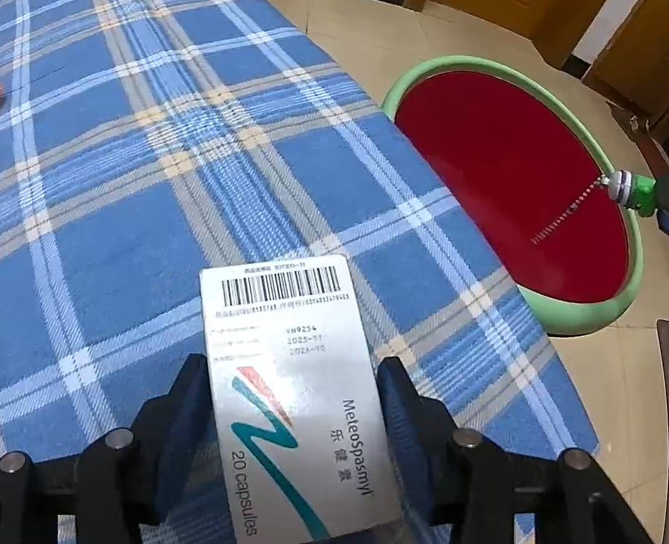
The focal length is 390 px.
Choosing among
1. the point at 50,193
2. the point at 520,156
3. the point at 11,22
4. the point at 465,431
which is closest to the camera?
the point at 465,431

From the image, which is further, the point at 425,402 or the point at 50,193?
the point at 50,193

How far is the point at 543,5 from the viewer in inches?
60.95

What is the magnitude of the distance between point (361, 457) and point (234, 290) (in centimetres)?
6.4

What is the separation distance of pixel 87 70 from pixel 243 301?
17.9 centimetres

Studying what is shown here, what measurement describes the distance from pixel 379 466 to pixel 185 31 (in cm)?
25.7

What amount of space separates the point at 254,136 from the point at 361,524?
0.16 metres

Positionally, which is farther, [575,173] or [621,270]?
[575,173]

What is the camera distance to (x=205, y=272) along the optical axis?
4.64 inches

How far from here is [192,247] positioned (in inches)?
5.51

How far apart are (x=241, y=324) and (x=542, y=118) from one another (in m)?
0.35

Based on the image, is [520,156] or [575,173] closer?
[575,173]

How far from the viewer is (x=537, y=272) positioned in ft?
1.22

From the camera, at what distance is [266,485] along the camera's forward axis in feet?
0.31

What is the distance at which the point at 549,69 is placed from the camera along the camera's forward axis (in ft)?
5.38

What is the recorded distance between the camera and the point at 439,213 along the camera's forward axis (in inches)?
6.93

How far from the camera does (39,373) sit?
104mm

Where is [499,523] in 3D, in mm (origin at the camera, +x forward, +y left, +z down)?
(54, -30, 44)

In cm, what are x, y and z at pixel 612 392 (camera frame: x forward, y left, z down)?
(85.2, -79.8, 34.1)

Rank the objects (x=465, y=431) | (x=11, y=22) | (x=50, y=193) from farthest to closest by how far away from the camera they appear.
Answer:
(x=11, y=22)
(x=50, y=193)
(x=465, y=431)

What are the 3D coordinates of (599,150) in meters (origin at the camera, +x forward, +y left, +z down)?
(0.292, -0.255, -0.112)

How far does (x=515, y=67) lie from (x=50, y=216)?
1924 mm

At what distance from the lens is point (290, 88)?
0.629 ft
